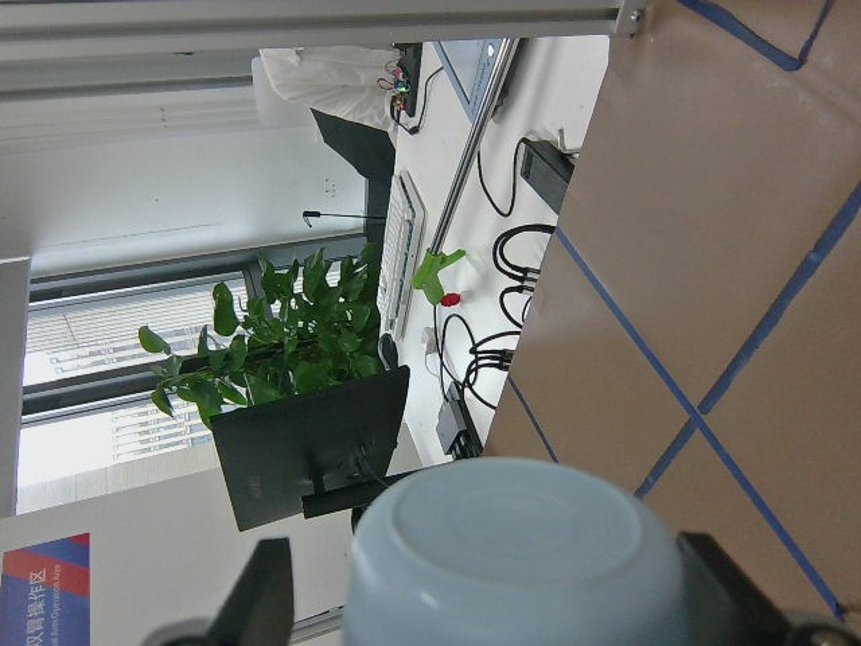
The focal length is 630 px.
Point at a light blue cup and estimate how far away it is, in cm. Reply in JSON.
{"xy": [489, 551], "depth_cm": 10.5}
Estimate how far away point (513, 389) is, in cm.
80.2
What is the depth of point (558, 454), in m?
0.720
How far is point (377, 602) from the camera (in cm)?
10.1
